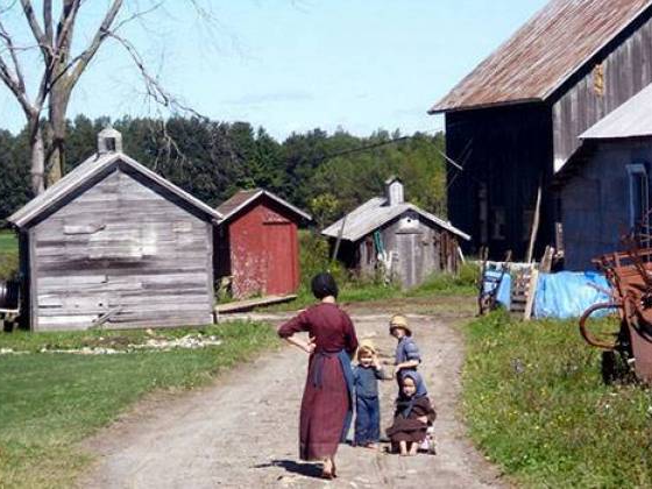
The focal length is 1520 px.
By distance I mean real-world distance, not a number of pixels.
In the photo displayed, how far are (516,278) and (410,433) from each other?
17.4m

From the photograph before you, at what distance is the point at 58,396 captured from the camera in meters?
20.1

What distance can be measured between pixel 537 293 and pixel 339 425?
1714 cm

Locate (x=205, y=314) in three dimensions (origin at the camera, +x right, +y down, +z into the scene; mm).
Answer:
(-2796, 1635, 35331)

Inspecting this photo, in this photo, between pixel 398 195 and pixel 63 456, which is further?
pixel 398 195

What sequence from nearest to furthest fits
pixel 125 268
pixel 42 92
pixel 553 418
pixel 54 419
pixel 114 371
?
pixel 553 418
pixel 54 419
pixel 114 371
pixel 125 268
pixel 42 92

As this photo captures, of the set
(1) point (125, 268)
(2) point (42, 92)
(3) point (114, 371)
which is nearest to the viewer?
(3) point (114, 371)

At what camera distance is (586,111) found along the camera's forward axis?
39615 millimetres

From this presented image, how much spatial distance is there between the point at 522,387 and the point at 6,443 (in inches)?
226

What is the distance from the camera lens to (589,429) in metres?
13.4

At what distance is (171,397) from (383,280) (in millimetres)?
25525

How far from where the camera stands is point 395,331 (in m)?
14.6

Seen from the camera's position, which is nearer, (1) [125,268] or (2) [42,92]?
(1) [125,268]

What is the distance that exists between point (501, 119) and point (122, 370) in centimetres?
2170

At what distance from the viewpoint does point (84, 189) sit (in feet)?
114

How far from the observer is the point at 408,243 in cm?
4584

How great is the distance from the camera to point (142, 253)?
35.1m

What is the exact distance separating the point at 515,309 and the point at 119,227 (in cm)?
988

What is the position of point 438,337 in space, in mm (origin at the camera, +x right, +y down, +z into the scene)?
(2175, 1792, 29406)

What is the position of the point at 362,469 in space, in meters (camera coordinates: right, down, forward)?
(0.32, 1.99, 13.39)

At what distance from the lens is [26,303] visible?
36.5 m

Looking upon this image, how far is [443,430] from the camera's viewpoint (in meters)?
15.9

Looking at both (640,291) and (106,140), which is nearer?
(640,291)
